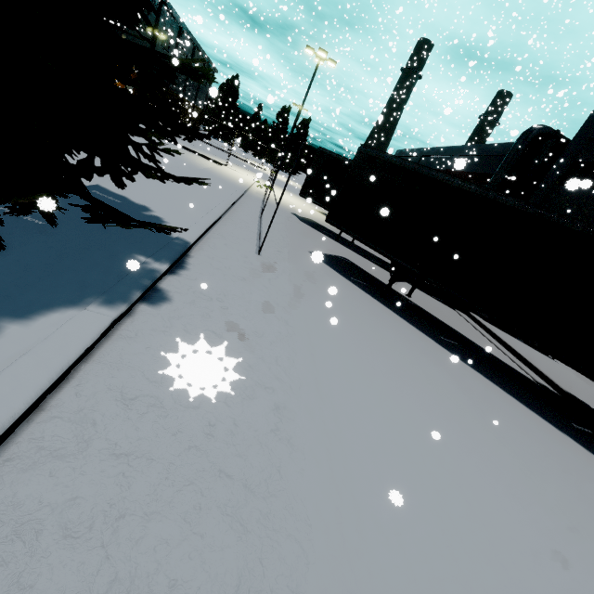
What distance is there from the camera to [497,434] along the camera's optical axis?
18.0 feet

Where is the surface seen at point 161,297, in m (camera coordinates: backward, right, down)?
(-4.59, -2.10, 0.01)

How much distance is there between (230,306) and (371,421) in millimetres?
2942

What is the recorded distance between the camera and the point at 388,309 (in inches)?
373

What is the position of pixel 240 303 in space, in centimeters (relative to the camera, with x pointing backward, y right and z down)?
(-547, -103, 13)

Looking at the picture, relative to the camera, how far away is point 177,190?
10.4 m

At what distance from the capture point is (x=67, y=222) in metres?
5.13

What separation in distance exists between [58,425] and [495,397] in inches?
318

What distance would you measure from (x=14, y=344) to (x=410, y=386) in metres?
5.77

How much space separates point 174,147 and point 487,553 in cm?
2671

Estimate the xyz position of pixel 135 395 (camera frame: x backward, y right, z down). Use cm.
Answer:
(-294, -160, 98)

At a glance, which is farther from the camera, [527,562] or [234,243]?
[234,243]

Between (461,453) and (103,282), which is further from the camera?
(461,453)

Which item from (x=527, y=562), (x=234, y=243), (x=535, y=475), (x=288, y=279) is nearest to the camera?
(x=527, y=562)

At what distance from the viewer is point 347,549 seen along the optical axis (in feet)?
8.66

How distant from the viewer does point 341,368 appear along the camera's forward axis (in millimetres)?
5195

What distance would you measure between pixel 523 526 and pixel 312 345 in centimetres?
370

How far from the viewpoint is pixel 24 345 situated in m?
2.74

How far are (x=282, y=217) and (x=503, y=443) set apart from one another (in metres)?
13.2

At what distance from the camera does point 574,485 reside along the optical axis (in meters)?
5.07

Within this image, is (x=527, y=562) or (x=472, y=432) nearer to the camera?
(x=527, y=562)

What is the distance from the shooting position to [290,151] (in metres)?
67.6

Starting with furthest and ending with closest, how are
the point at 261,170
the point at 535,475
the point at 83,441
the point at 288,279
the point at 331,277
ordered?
the point at 261,170
the point at 331,277
the point at 288,279
the point at 535,475
the point at 83,441
